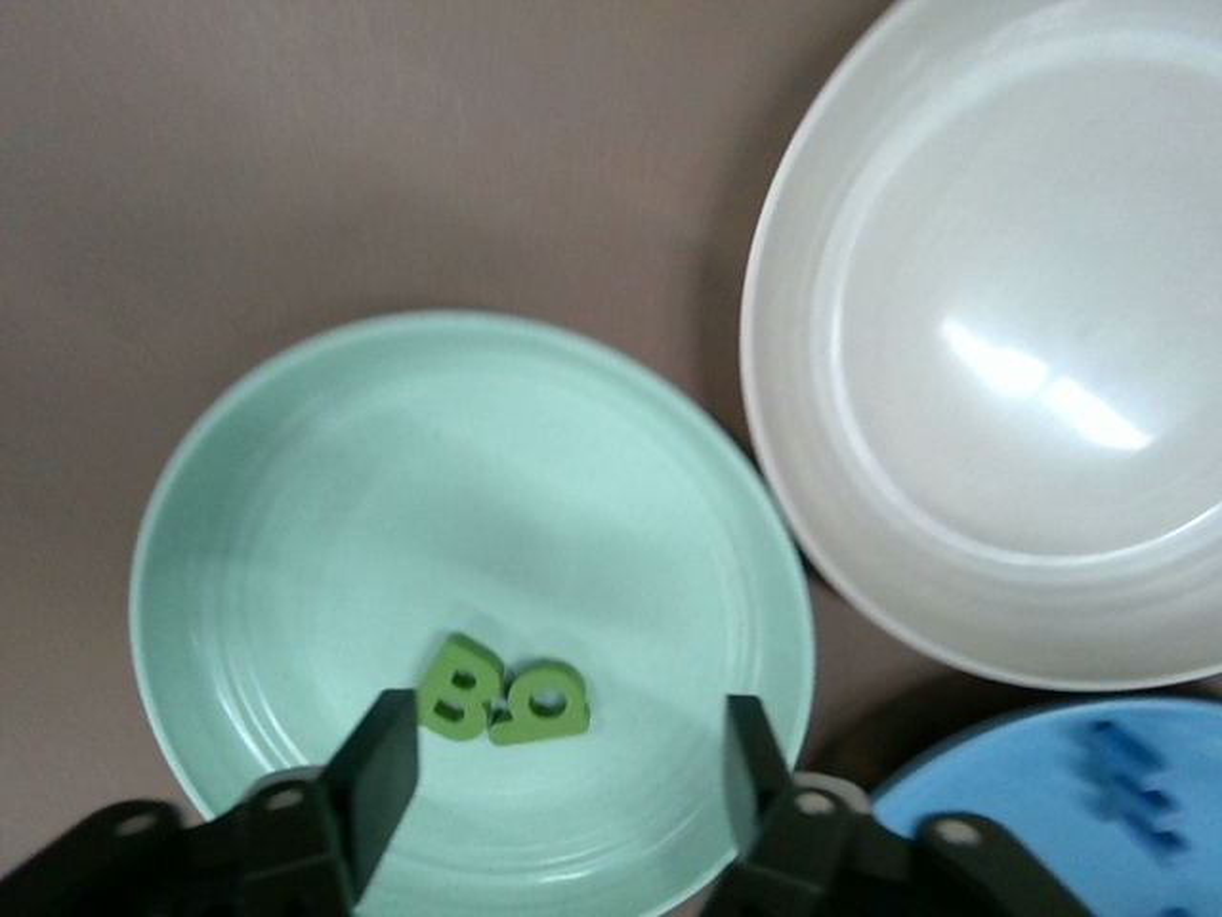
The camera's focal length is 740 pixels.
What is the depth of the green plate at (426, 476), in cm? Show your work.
Actual size ≈ 19.0 cm
Edge pixels: (132, 614), (810, 614)
Size in pixels = 810 - 132 = 678 px
Distance = focal length * actual size / size in pixels = 740 * 19.0 / 678 = 20.7 cm
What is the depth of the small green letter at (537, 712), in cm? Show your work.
Actual size ≈ 2.3 cm
Edge pixels: (530, 667), (542, 739)
Size in pixels = sqrt((542 - 530)^2 + (739 - 667)^2) = 73 px
Distance = focal length * actual size / size in pixels = 740 * 2.3 / 73 = 23.3 cm
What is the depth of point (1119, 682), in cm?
19.5
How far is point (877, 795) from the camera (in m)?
0.212
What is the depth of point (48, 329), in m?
0.223
